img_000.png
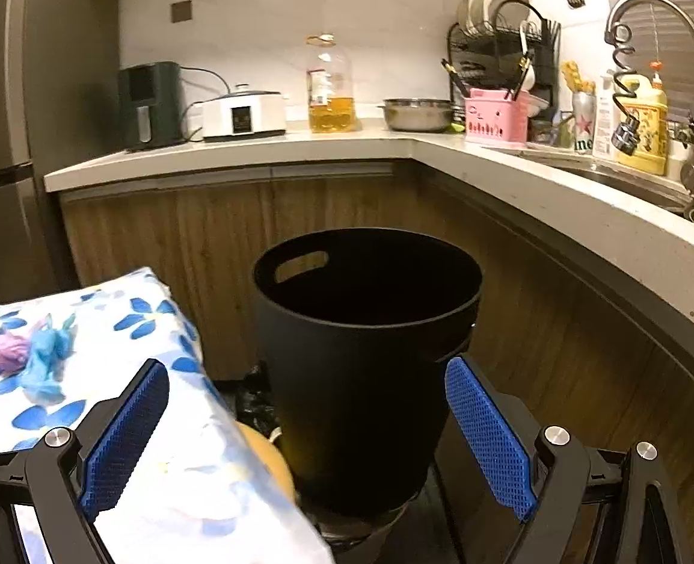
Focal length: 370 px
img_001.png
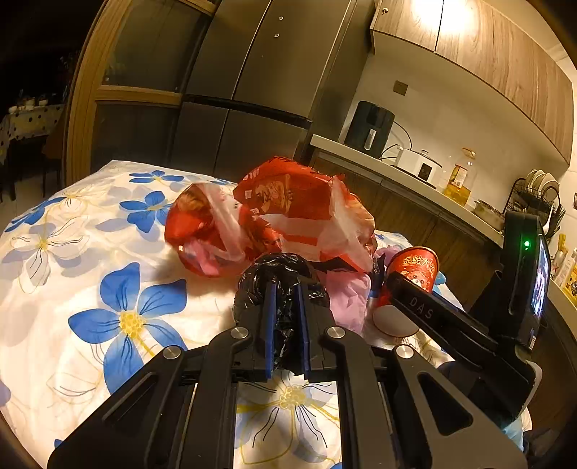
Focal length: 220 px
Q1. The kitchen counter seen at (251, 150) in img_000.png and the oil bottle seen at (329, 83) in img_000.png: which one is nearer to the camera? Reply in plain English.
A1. The kitchen counter, by the look of it.

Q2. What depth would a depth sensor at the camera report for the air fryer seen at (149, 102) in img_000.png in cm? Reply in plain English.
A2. 94.8cm from the camera.

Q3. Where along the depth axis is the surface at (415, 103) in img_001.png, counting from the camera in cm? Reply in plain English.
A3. 105.9cm or so.

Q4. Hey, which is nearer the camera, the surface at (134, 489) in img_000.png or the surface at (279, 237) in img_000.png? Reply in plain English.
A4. It looks like the surface at (134, 489) in img_000.png is nearer.

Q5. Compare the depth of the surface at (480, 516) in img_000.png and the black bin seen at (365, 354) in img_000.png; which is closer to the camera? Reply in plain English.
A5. The black bin seen at (365, 354) in img_000.png, it seems.

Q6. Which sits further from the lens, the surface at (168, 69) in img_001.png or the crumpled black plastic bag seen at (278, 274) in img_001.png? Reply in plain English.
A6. The surface at (168, 69) in img_001.png.

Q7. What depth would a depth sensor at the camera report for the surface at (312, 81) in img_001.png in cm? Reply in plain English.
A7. Roughly 67.8cm from the viewpoint.

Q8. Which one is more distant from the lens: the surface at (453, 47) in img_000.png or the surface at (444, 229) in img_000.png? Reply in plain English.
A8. The surface at (453, 47) in img_000.png is the farther one.

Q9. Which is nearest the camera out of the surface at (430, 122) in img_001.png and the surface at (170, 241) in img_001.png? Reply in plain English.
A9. The surface at (170, 241) in img_001.png is the nearer one.

